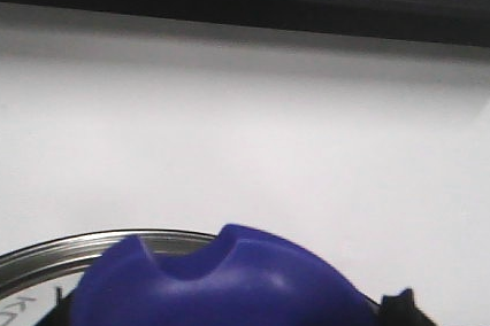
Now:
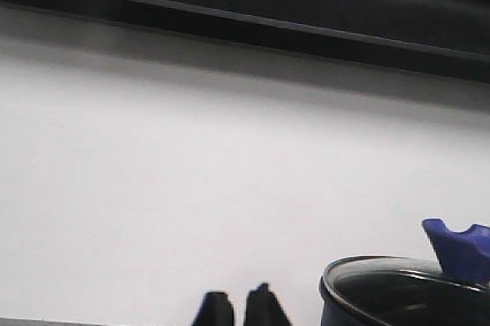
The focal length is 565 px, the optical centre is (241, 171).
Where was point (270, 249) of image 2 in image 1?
hidden
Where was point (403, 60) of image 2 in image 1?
[363, 24]
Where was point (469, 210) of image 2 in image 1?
[423, 192]
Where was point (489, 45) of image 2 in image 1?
out of view
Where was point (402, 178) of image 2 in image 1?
[340, 164]
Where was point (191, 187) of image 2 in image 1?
[21, 212]
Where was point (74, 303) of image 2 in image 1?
out of view
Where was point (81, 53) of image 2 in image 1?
out of view
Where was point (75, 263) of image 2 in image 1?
out of view
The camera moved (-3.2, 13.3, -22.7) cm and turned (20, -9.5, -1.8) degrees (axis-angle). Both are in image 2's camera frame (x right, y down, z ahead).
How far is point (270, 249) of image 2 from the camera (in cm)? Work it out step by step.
In image 1: hidden, so can't triangulate
Depth by eye: about 60.3 cm
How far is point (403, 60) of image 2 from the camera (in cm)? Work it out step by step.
In image 1: (363, 24)
Lens distortion: small
Corrected for the turn = (363, 24) rotated by (-20, 9.5, 1.8) degrees = (463, 228)
Parallax in y = 228 - 60 = 168 px
Pixels from centre = 228 - 171 = 57 px
Depth = (focal length * move down - pixels from centre * move ahead) / parallax = (565 * 13.3 - 57 * (-22.7)) / 168 = (7514.5 - (-1293.9)) / 168 = 8808.4 / 168 = 52.4 cm
